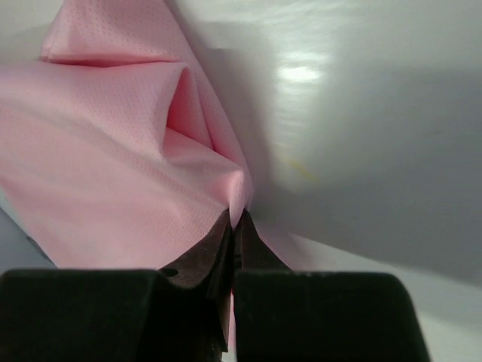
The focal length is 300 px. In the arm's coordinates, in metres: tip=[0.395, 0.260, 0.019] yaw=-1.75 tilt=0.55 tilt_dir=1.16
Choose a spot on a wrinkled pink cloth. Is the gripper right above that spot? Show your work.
Wrinkled pink cloth: at (123, 165)
Going straight down, the gripper lands at: (238, 213)
Gap right in the picture ≈ -0.053 m
Gap up in the picture ≈ 0.023 m
Picture right, in the arm's axes = (cos(yaw), sin(yaw)) = (cos(-1.75), sin(-1.75)) = (-0.178, -0.984)
Picture up, in the arm's axes = (-sin(yaw), cos(yaw)) = (0.984, -0.178)
Move = gap right × picture right + gap up × picture up = -0.053 × (-0.178, -0.984) + 0.023 × (0.984, -0.178) = (0.032, 0.048) m
Goal = tip + move = (0.395, 0.260) + (0.032, 0.048) = (0.427, 0.308) m
Distance to move = √(0.032² + 0.048²) = 0.058 m
Lined up (within 0.02 m)? 0.058 ≥ 0.02, so no
